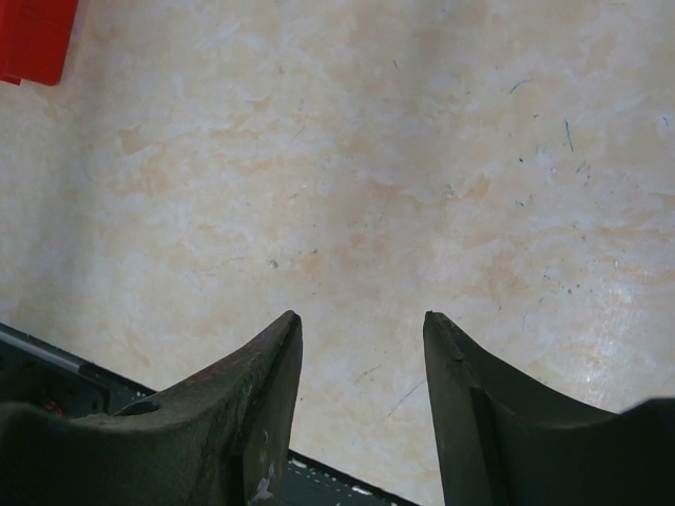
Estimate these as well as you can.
The spot at pixel (15, 168) sits 0.541 metres from the camera.
The real-world distance between the spot at pixel (340, 400) and the spot at pixel (505, 194) is approximately 0.230 metres.
Of the spot at pixel (54, 406) and the spot at pixel (625, 174), the one sitting further away is the spot at pixel (54, 406).
Comparing how far the spot at pixel (505, 194) and the spot at pixel (340, 400) are from the camera, the farther is the spot at pixel (340, 400).
Between the spot at pixel (54, 406) and the spot at pixel (625, 174), the distance is 0.602 metres.
The range from the camera to the spot at pixel (256, 61) is 0.428 metres.
The Euclidean distance from the spot at pixel (256, 61) to the spot at pixel (109, 361) measures 0.346 metres.
